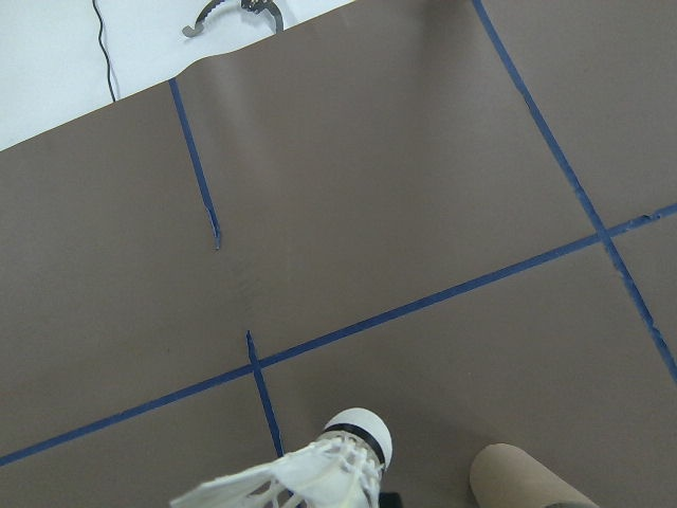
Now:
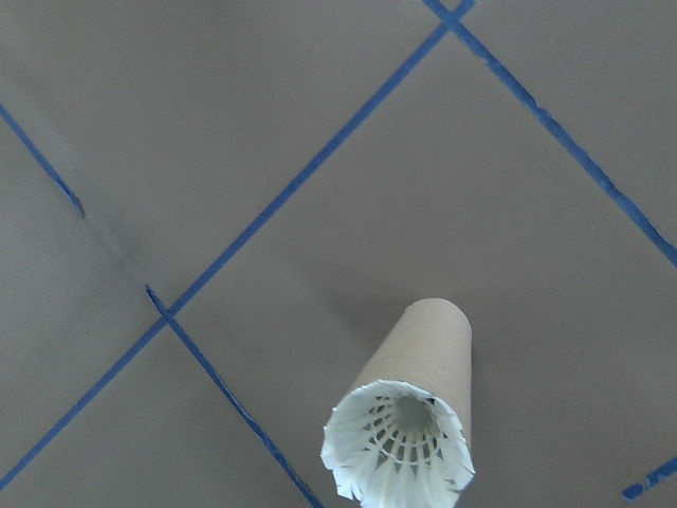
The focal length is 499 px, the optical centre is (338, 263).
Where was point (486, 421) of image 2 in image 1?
out of view
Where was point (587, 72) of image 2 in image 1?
out of view
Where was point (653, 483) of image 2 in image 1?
out of view
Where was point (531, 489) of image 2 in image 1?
out of view
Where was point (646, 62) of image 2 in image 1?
out of view
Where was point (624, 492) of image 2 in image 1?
out of view
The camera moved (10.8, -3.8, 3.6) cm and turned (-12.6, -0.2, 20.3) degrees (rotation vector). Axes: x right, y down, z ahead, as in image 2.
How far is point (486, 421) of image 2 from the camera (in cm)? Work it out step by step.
Same point in image 1: out of view, so can't triangulate
Depth by eye ≈ 42.7 cm
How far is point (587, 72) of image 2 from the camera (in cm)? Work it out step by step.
Same point in image 1: out of view, so can't triangulate
Depth by eye ≈ 39.1 cm
